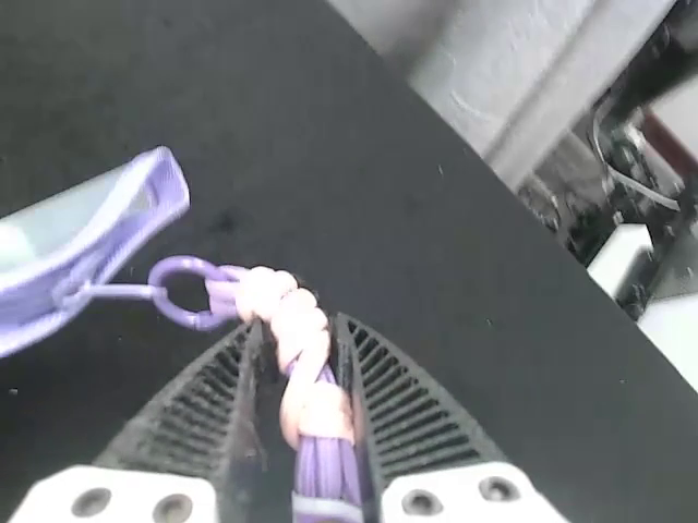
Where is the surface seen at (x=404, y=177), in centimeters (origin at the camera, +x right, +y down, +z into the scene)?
(3.3, -5.9, 34.4)

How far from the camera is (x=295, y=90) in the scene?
1.091ft

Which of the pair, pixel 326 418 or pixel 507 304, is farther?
pixel 507 304

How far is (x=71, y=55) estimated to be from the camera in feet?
0.955

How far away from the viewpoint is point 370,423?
0.312 ft

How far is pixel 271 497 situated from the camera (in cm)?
26.0

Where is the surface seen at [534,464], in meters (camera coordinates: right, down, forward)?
(0.114, 0.130, 0.316)

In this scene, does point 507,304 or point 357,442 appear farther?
point 507,304

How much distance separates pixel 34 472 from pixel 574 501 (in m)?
0.310

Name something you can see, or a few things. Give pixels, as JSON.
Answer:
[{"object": "purple ring", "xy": [180, 288]}]

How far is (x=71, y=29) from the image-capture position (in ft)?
0.966

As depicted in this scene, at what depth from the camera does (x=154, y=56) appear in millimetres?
307

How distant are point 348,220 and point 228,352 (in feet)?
0.703

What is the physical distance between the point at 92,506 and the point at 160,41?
0.307 metres

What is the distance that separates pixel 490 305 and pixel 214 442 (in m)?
0.275

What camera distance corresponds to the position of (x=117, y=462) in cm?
8.2

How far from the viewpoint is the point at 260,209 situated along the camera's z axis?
0.305 metres
